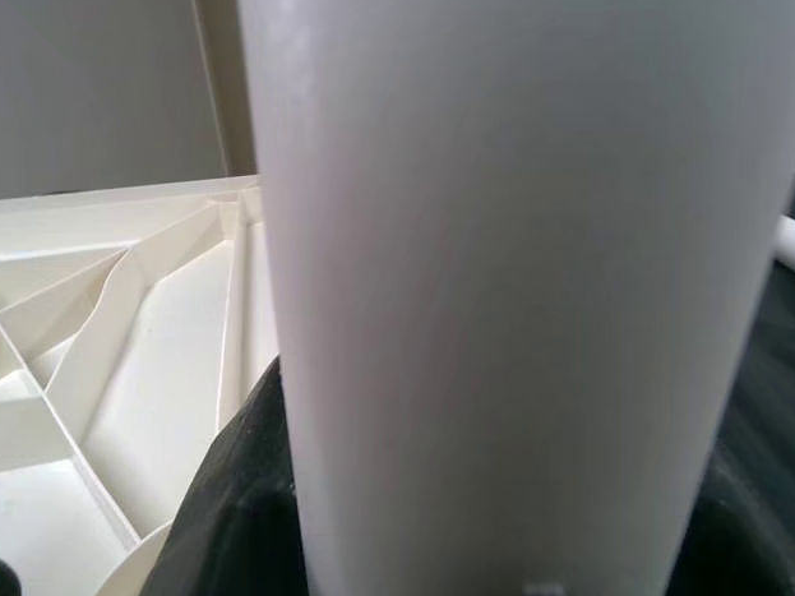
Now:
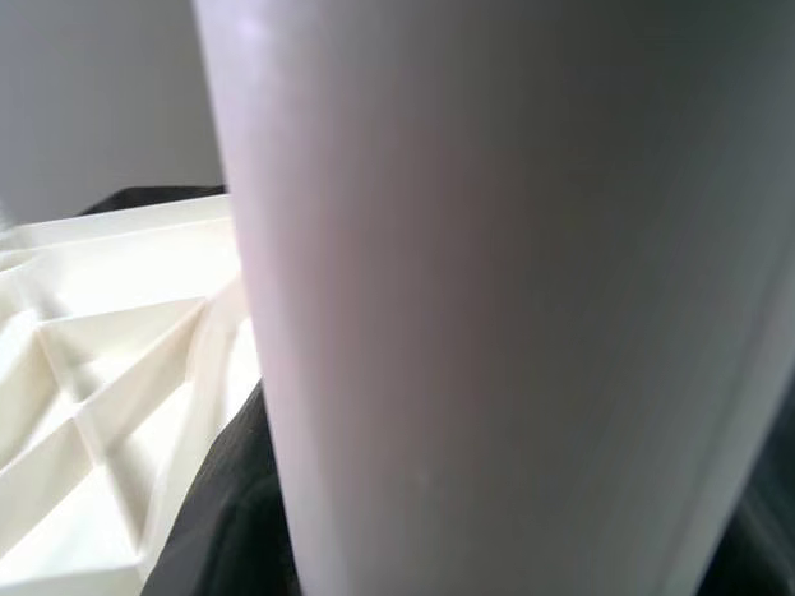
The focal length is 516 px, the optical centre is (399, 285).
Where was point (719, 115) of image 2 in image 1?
out of view
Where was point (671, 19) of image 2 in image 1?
out of view
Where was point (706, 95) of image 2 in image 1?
out of view
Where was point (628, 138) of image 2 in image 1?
out of view
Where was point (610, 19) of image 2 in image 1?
out of view
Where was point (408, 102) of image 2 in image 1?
out of view
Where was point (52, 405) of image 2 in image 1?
out of view
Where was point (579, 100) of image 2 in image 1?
out of view
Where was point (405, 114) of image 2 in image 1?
out of view
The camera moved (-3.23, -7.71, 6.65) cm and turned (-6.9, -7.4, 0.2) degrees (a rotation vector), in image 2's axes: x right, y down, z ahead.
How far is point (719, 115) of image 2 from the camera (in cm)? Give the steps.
In image 1: out of view, so can't triangulate
Estimated depth: about 4.4 cm
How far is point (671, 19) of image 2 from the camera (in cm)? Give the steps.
In image 1: out of view, so can't triangulate
Estimated depth: about 4.0 cm
